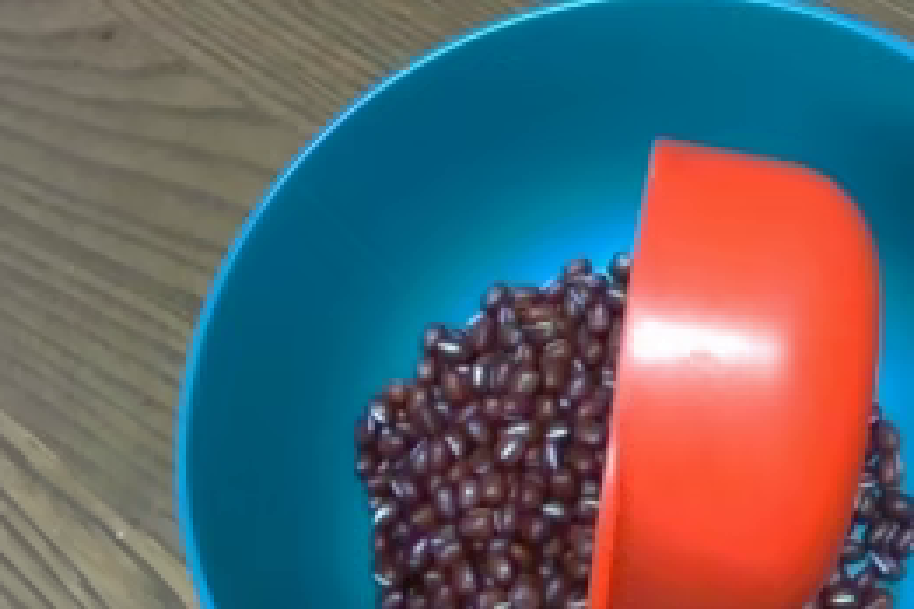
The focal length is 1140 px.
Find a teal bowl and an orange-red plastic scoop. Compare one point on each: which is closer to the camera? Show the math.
Teal bowl: at (467, 183), depth: about 25.1 cm
Orange-red plastic scoop: at (754, 295), depth: about 14.0 cm
Depths: 14.0 < 25.1
Closer to the camera: orange-red plastic scoop
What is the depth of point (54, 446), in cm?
32.7
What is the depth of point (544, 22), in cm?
22.6
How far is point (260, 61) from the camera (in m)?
0.365
